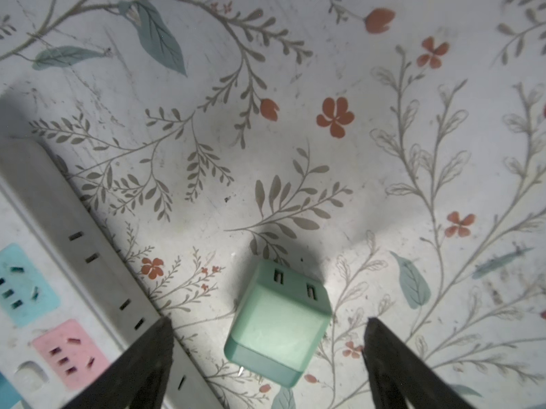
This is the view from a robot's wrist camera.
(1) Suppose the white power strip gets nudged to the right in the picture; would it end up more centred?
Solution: Yes.
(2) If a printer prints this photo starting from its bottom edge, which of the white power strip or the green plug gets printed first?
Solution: The green plug.
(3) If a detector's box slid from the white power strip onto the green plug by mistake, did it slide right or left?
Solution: Right.
